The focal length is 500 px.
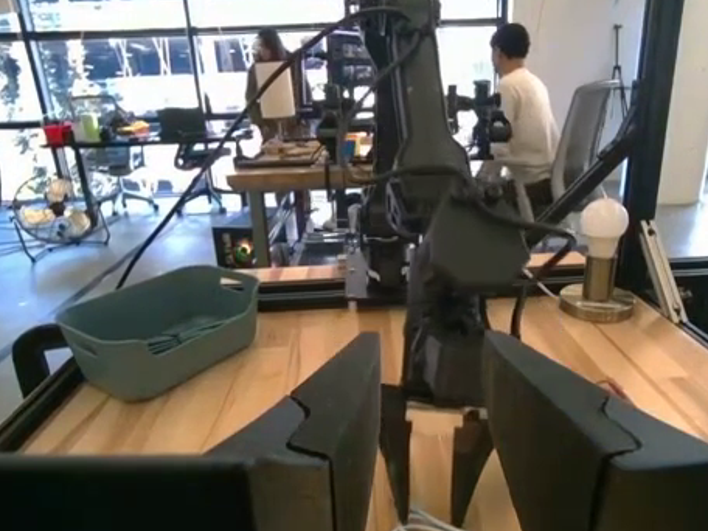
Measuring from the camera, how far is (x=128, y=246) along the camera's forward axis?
13.139 feet

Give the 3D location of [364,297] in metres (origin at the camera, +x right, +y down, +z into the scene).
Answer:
(0.016, 0.046, 0.729)

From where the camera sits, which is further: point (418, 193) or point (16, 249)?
point (16, 249)

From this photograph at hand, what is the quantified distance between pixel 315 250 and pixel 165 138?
1535mm

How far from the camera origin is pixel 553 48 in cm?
441.3

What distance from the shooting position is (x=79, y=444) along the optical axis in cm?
48.4

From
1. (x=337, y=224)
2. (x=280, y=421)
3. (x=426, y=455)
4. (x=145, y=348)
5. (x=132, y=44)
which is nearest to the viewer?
(x=280, y=421)

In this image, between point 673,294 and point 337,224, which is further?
point 337,224

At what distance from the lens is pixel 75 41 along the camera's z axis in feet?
13.77

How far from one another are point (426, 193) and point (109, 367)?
366 mm

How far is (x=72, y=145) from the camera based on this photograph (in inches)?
144.54

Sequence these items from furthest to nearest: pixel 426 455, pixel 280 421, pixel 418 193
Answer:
pixel 426 455 > pixel 418 193 > pixel 280 421

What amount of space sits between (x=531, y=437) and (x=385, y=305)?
2.168 feet

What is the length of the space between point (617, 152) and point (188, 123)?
343.4 centimetres

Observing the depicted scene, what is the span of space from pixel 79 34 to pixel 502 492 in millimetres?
4863

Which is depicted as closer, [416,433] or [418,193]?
[418,193]

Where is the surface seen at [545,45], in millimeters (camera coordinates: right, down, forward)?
(1727, -1975, 4406)

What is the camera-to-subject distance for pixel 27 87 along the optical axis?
4.25 meters

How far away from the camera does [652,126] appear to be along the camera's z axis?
652 mm

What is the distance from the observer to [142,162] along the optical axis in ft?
13.31

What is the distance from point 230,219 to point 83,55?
2.55 metres

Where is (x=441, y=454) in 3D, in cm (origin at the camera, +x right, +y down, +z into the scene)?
(7.7, 16.5, 43.4)

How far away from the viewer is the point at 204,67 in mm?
4235
